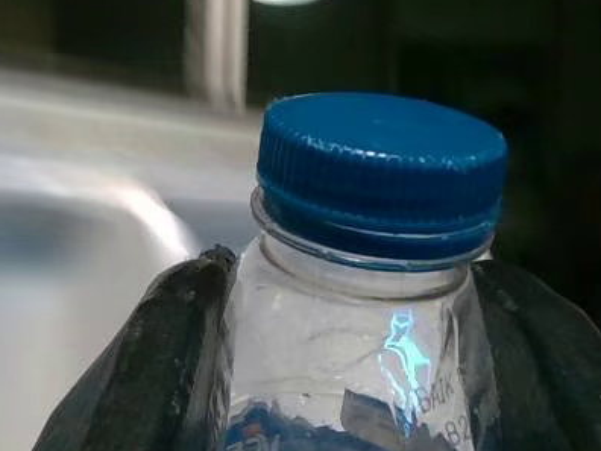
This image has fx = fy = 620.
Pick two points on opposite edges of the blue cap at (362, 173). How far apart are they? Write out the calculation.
Physical size ≈ 3.0 cm
Opposite edges: (258, 160), (502, 192)
Size in the image = √((502 − 258)² + (192 − 160)²) = 246 px
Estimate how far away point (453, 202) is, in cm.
7.0
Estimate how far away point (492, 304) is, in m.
0.079
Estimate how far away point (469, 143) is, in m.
0.073
